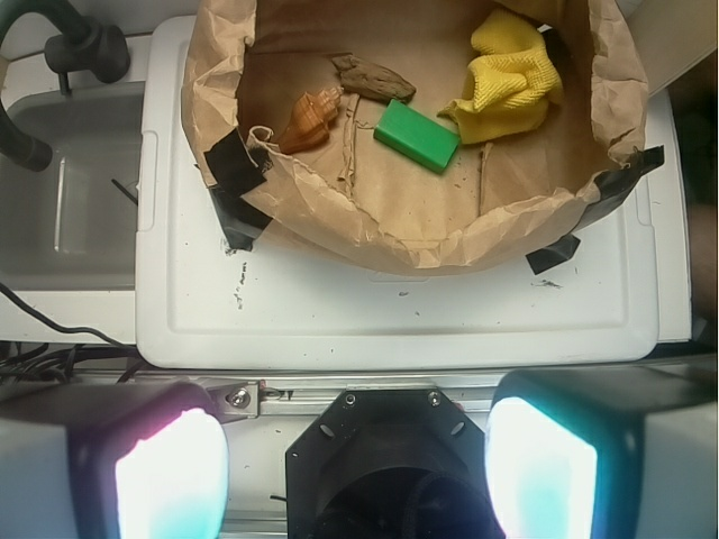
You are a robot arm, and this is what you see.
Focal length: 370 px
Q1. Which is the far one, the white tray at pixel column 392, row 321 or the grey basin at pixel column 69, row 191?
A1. The grey basin

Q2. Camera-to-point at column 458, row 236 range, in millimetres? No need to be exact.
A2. 156 mm

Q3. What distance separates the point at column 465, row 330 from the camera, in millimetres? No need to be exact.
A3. 275 mm

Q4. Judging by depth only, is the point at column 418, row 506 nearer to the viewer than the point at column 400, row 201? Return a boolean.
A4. True

